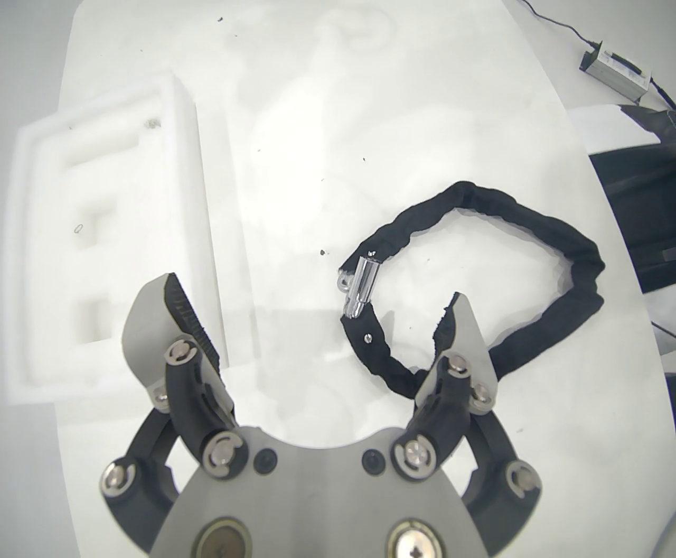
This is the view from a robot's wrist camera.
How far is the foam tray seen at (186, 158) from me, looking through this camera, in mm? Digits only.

246

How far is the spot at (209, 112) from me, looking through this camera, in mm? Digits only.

282

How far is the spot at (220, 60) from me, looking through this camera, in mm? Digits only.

293

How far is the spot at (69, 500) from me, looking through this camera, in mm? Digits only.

213

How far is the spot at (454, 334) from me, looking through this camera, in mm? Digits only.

99

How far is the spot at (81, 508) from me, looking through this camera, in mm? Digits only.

211

